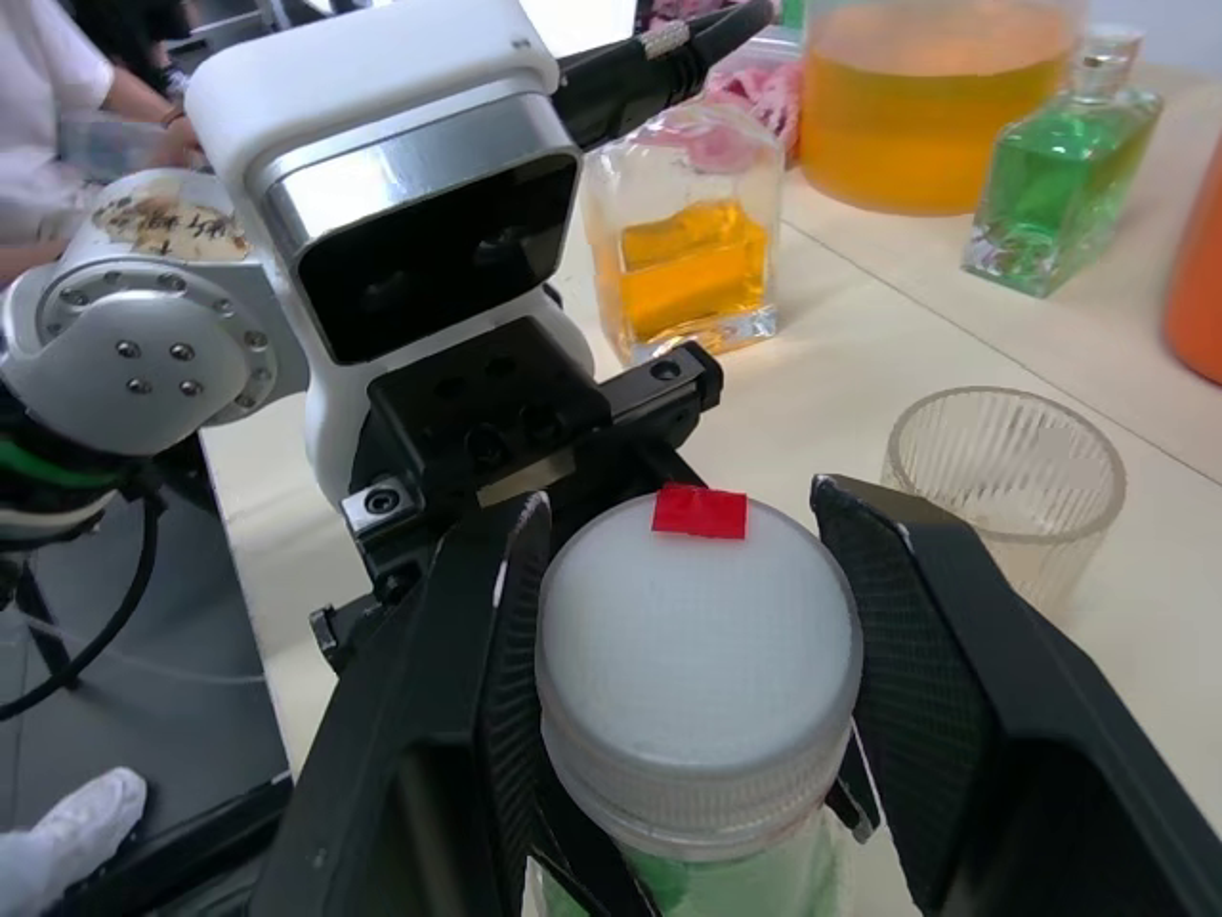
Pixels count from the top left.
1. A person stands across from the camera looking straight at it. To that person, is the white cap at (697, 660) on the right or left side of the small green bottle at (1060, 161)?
Right
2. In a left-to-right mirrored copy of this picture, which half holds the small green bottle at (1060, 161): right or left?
Left
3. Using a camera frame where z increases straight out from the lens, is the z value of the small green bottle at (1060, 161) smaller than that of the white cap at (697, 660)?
No
